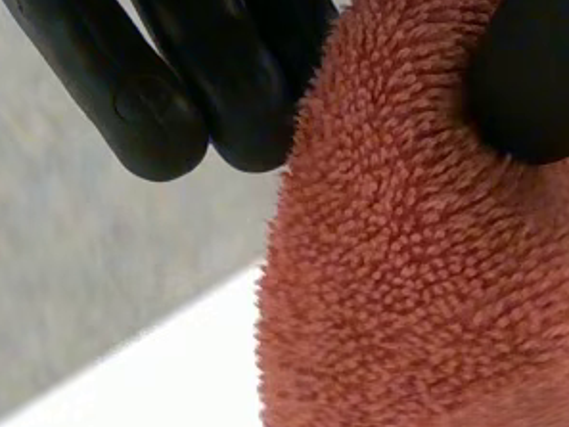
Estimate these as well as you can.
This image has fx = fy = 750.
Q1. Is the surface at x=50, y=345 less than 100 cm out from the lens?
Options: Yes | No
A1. Yes

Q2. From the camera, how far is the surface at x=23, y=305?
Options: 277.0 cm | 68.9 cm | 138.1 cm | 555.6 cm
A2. 68.9 cm

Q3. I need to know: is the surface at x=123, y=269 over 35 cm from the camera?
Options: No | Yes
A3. Yes

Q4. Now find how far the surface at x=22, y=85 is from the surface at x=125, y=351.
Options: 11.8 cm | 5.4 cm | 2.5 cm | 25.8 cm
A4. 25.8 cm

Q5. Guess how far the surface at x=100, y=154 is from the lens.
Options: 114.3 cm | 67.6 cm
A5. 67.6 cm

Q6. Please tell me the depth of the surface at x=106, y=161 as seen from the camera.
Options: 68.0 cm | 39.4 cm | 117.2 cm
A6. 68.0 cm

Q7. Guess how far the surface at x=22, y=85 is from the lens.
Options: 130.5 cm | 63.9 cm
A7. 63.9 cm

